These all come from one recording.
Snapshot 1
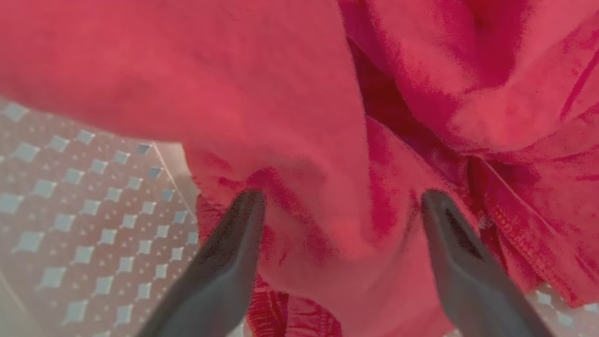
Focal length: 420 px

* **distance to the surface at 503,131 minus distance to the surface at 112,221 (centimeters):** -5.1
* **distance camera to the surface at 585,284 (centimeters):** 14.6
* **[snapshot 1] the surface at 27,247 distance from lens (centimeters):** 13.0
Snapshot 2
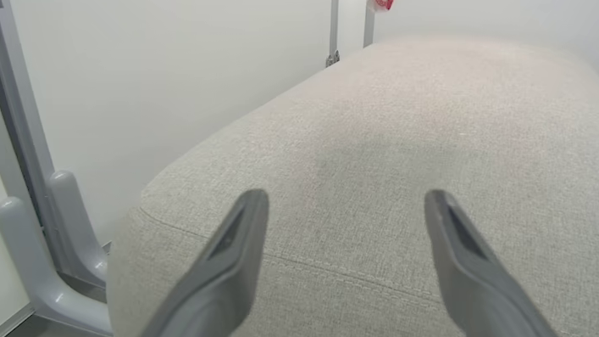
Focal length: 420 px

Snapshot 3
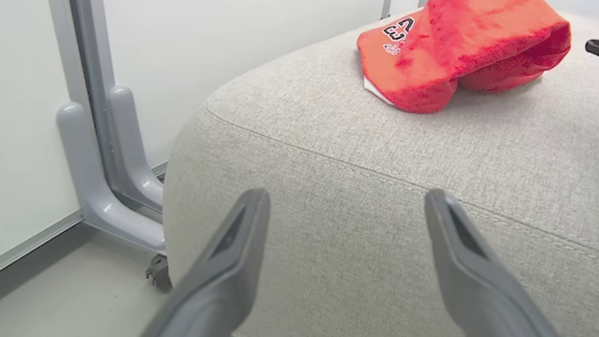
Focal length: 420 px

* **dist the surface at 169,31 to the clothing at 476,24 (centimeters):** 52.9
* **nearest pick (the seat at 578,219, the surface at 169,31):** seat at 578,219
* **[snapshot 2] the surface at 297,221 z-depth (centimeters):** 33.3
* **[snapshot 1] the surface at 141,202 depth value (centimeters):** 18.5
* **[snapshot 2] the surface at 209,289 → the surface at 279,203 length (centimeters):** 27.1
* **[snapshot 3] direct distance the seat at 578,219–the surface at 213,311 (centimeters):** 25.2
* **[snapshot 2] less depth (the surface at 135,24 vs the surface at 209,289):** surface at 209,289
